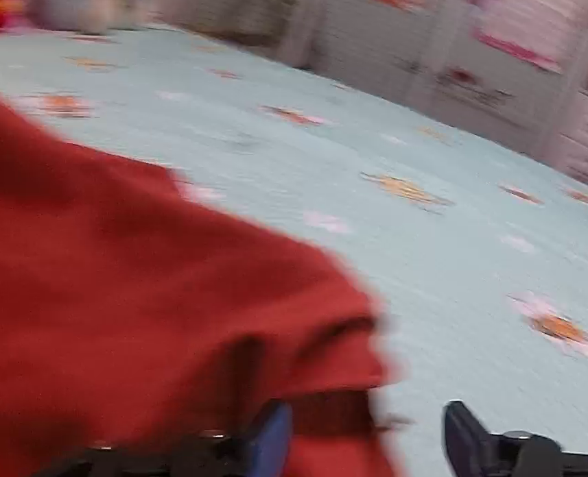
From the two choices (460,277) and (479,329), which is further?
(460,277)

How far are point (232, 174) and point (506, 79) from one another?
79.64 inches

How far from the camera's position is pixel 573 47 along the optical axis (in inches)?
81.70

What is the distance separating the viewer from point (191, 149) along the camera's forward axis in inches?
28.34

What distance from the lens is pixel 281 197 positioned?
655mm

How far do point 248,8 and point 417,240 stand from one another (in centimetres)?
223.6

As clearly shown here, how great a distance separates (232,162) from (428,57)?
1.924 meters

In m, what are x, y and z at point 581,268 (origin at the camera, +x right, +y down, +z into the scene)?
(0.480, 0.043, 0.766)

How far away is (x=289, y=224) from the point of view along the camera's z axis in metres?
0.588

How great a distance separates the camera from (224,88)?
43.29 inches

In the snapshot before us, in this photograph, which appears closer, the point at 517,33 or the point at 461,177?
the point at 461,177

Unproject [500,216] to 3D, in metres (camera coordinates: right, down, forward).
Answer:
(0.365, -0.043, 0.863)

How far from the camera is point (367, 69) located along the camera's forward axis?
8.030 feet

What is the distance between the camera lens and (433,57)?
2.321m

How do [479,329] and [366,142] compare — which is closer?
[479,329]

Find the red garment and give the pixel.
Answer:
(27, 266)

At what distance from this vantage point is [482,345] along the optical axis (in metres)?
0.468

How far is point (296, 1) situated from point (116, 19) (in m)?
1.280
